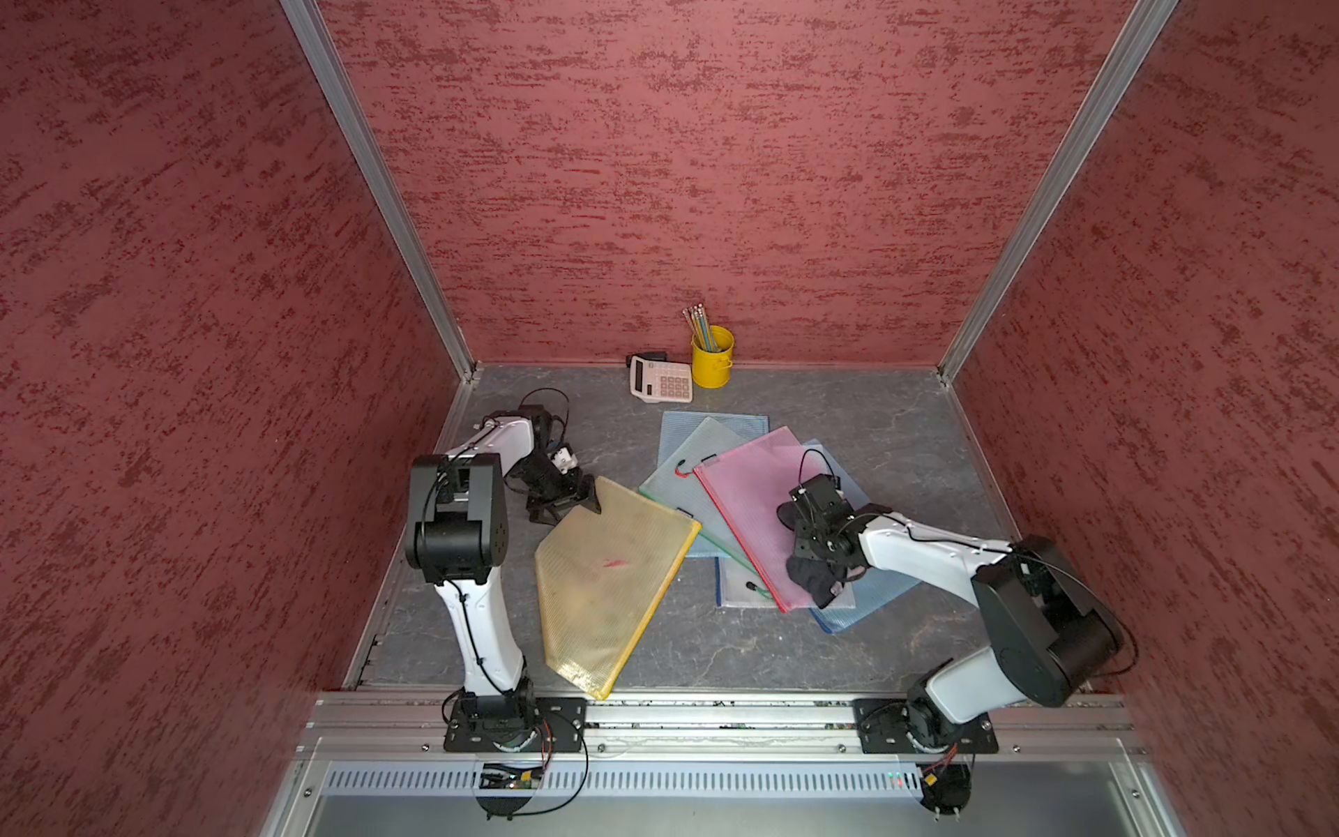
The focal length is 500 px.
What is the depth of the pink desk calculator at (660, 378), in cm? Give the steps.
Actual size ~ 15.0 cm
Edges: (629, 378), (692, 378)
Size in the image = 692 - 629 = 63 px
Distance from the camera = focal length * actual size / size in the image = 500 * 15.0 / 63 = 119.0 cm
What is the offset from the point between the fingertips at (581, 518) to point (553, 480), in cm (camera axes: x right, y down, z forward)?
-2.6, -8.6, -10.1
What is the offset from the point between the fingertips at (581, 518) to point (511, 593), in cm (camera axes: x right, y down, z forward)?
-10.6, 11.6, -7.5
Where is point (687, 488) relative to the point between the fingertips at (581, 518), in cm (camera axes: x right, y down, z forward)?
20.3, -4.9, 5.7
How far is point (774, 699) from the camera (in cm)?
78.6
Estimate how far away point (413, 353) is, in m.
1.04
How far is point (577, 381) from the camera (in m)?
1.21
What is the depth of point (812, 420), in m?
1.14
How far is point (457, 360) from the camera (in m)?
1.23
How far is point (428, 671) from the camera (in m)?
0.81
